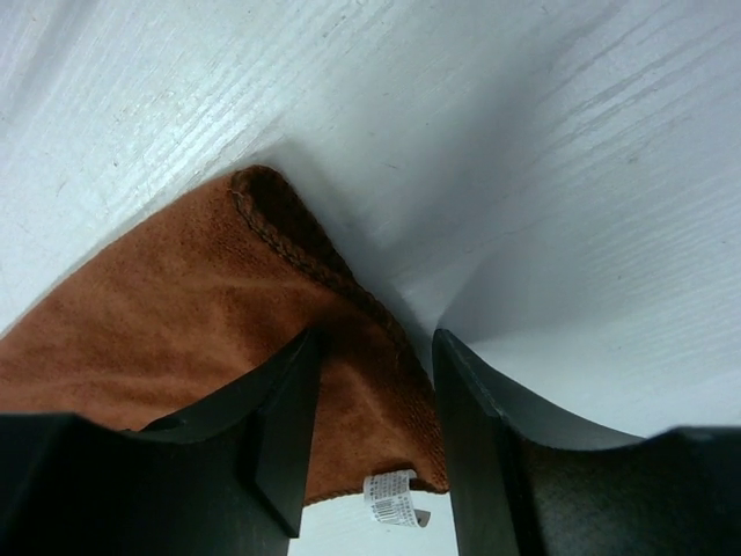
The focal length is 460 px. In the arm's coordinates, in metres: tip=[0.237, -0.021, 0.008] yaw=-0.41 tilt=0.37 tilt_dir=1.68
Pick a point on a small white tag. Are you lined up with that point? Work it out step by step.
Small white tag: pixel (387, 495)
Where the gripper would land: (375, 340)
Offset right in the image ≈ 0.006 m
Offset up in the image ≈ -0.066 m
Image right, in the arm's axes = (cos(yaw), sin(yaw)) = (cos(-0.41), sin(-0.41)) = (0.917, -0.399)
Image up, in the arm's axes = (-sin(yaw), cos(yaw)) = (0.399, 0.917)
Move = offset right × image right + offset up × image up = 0.006 × (0.917, -0.399) + (-0.066) × (0.399, 0.917) = (-0.021, -0.063) m
New position = tip + move = (0.237, -0.021) + (-0.021, -0.063) = (0.216, -0.084) m
Distance to move = √((-0.021)² + (-0.063)²) = 0.066 m
Lined up (within 0.02 m)? 0.066 ≥ 0.02, so no
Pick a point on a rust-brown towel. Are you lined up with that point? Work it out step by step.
Rust-brown towel: pixel (202, 292)
Where the gripper would land: (375, 340)
Offset right in the image ≈ -0.057 m
Offset up in the image ≈ 0.015 m
Image right, in the arm's axes = (cos(yaw), sin(yaw)) = (cos(-0.41), sin(-0.41)) = (0.917, -0.399)
Image up, in the arm's axes = (-sin(yaw), cos(yaw)) = (0.399, 0.917)
Move = offset right × image right + offset up × image up = -0.057 × (0.917, -0.399) + 0.015 × (0.399, 0.917) = (-0.046, 0.036) m
New position = tip + move = (0.237, -0.021) + (-0.046, 0.036) = (0.191, 0.015) m
Distance to move = √((-0.046)² + 0.036²) = 0.058 m
Lined up (within 0.02 m)? 0.058 ≥ 0.02, so no
